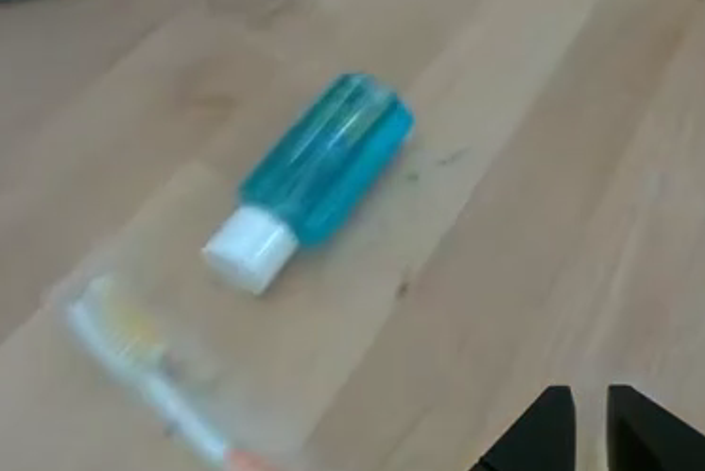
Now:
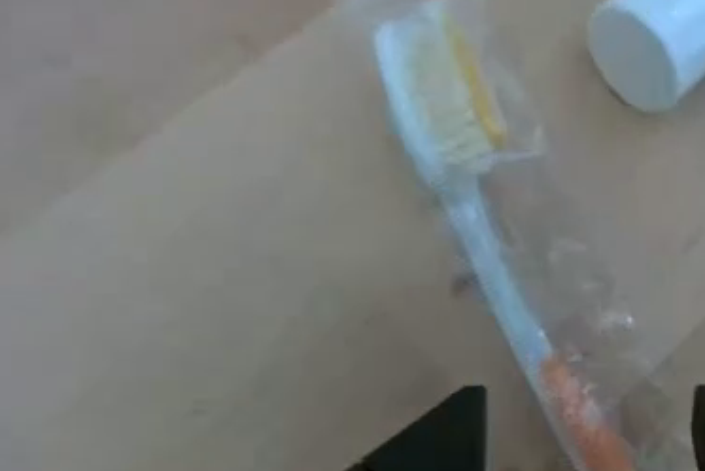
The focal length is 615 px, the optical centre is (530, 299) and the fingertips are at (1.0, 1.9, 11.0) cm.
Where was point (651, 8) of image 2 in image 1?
[228, 248]
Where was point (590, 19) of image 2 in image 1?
[202, 262]
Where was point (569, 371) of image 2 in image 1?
[252, 459]
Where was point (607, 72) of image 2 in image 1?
[225, 279]
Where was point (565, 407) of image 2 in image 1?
out of view
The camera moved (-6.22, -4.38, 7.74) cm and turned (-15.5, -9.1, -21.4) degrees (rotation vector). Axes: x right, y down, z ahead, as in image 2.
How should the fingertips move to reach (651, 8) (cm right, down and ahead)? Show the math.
In image 1: (228, 248)
Lens distortion: small
Without the rotation = (228, 248) rotated by (15.5, 9.1, 21.4) degrees = (391, -10)
Shift in x = 391 - 651 = -260 px
Pixels from centre = 391 - 530 = -139 px
Depth = (focal length * move right - pixels from centre * move ahead) / shift = (615 * (-6.22) - (-139) * 7.74) / (-260) = (-3825.3 - (-1075.86)) / (-260) = -2749.44 / (-260) = 10.6 cm
Right of the camera = (x - centre x) * depth / focal length = (651 - 530) * 10.6 / 615 = 2.1 cm
Down from the camera = (y - centre y) * depth / focal length = (8 - 299) * 10.6 / 615 = -5.0 cm
Offset = (right, down, depth) - fingertips = (2.1, -5.0, 10.6) - (1.0, 1.9, 11.0) = (1.1, -6.9, -0.4) cm
Between the fingers? no
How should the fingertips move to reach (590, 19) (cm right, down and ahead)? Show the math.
In image 1: (202, 262)
Lens distortion: small
Without the rotation = (202, 262) rotated by (15.5, 9.1, 21.4) degrees = (364, -4)
Shift in x = 364 - 590 = -226 px
Pixels from centre = 364 - 530 = -166 px
Depth = (focal length * move right - pixels from centre * move ahead) / shift = (615 * (-6.22) - (-166) * 7.74) / (-226) = (-3825.3 - (-1284.84)) / (-226) = -2540.46 / (-226) = 11.2 cm
Right of the camera = (x - centre x) * depth / focal length = (590 - 530) * 11.2 / 615 = 1.1 cm
Down from the camera = (y - centre y) * depth / focal length = (19 - 299) * 11.2 / 615 = -5.1 cm
Offset = (right, down, depth) - fingertips = (1.1, -5.1, 11.2) - (1.0, 1.9, 11.0) = (0.1, -7.0, 0.2) cm
Between the fingers? no
